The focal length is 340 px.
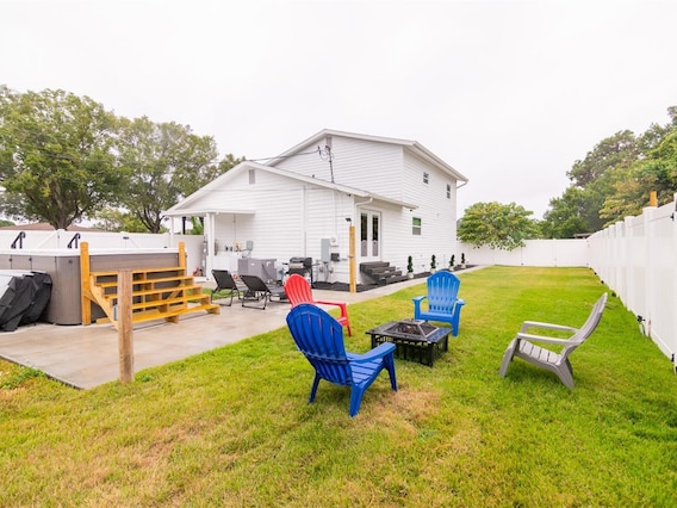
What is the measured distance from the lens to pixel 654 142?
96.3ft

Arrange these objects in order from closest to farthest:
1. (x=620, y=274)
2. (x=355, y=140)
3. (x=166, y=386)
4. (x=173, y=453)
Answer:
1. (x=173, y=453)
2. (x=166, y=386)
3. (x=620, y=274)
4. (x=355, y=140)

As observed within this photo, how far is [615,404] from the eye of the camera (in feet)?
10.4

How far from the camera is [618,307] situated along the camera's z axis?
25.1 ft

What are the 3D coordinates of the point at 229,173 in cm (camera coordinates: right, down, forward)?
(-466, -346, 1451)

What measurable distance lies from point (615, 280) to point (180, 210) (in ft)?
54.3

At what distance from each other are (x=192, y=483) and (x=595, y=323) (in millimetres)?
3995

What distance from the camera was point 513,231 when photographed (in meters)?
23.2

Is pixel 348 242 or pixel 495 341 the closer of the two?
pixel 495 341

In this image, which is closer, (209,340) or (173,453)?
(173,453)

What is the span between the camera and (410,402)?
11.0ft

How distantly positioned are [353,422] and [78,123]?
83.7ft

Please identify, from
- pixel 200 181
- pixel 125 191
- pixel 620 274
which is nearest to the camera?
pixel 620 274

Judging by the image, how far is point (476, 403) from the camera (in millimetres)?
3277

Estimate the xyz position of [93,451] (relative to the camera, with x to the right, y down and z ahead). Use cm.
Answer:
(-188, 151, 262)

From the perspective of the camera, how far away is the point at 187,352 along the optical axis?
16.4 ft

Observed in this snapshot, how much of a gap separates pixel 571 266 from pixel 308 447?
24326 mm

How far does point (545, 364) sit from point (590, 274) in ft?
50.7

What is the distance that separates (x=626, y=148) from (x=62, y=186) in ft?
164

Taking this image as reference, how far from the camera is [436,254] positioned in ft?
61.7

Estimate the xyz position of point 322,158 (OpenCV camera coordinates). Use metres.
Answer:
(-0.75, -4.61, 16.12)

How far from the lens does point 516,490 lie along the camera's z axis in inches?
82.4
